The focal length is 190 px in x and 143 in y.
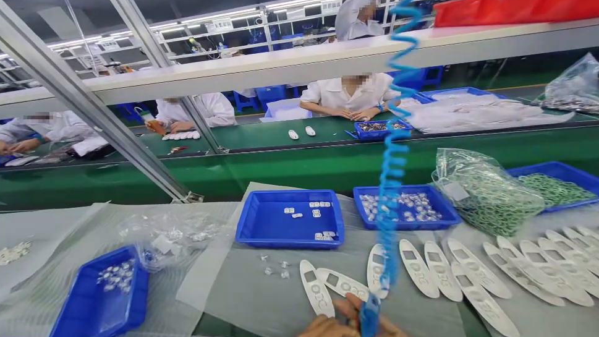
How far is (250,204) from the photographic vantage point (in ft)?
1.818

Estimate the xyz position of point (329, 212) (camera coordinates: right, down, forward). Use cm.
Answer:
(8.1, 16.1, 58.0)

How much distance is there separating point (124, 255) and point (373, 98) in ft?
4.385

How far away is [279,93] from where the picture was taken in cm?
301.4

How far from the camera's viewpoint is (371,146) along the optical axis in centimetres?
149.1

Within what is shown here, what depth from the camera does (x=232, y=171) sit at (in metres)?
1.017

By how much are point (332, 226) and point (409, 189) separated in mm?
271

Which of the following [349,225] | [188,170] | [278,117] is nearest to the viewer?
[349,225]

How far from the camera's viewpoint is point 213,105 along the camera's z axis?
1132 millimetres

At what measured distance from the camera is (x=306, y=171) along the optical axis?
122.2 centimetres

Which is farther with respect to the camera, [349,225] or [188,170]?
[188,170]

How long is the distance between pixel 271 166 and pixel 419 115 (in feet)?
2.807

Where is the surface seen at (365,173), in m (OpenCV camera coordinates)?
(0.411, 0.038, 1.285)

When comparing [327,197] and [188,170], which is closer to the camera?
[327,197]

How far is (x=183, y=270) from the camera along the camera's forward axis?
1.558ft

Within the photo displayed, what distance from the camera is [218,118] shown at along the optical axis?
3.814ft

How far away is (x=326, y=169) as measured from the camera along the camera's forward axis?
4.154 feet

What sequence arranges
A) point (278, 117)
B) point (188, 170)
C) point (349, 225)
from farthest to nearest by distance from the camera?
point (278, 117) → point (188, 170) → point (349, 225)

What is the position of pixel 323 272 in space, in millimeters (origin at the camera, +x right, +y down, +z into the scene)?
(48, 292, 465)

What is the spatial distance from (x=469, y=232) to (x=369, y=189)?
238 millimetres

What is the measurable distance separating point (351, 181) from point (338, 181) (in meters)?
0.085

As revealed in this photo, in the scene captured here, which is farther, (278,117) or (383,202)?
(278,117)

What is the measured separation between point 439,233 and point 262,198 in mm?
459
